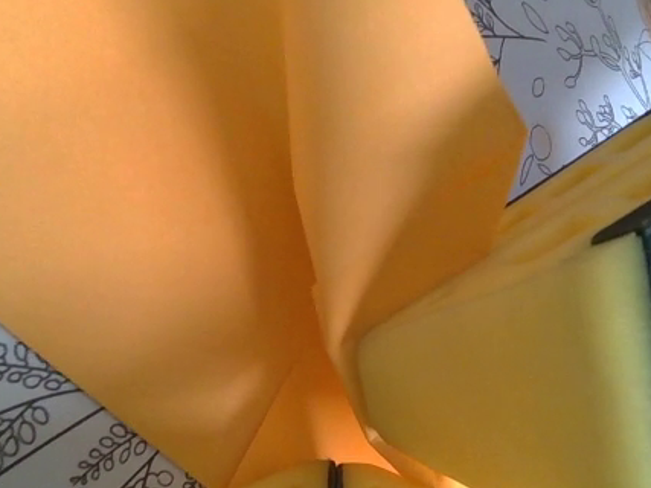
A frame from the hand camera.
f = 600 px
The spot at pixel (354,112) sits 7.5 centimetres from the camera.
The spot at pixel (560,19) is more remote from the camera than the spot at pixel (261,26) by 5.9 centimetres.
The camera is separated from the creased paper at (133,133) by 8.2 centimetres.
Going straight from the spot at pixel (217,462) to the creased paper at (133,133) covers 4.8 centimetres.
The distance between the lens and the spot at pixel (355,311) is 8.1 centimetres.
From the look of it, the spot at pixel (217,462) is 8.5 centimetres from the camera.
From where the picture was taken, the spot at pixel (230,115) is about 9.2 centimetres away.
